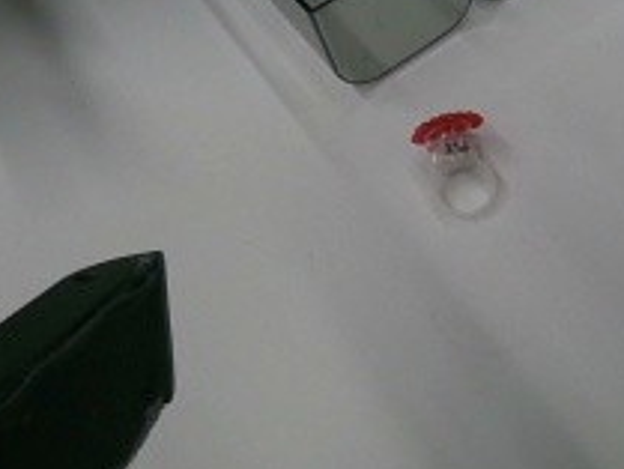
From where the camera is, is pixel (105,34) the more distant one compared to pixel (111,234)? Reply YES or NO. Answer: YES.
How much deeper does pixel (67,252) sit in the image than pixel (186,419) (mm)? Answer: 46 mm.
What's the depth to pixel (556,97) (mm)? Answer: 211 mm.
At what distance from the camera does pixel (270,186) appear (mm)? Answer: 233 mm.
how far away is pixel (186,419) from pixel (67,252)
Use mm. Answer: 84 mm.
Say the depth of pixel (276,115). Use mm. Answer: 247 mm.
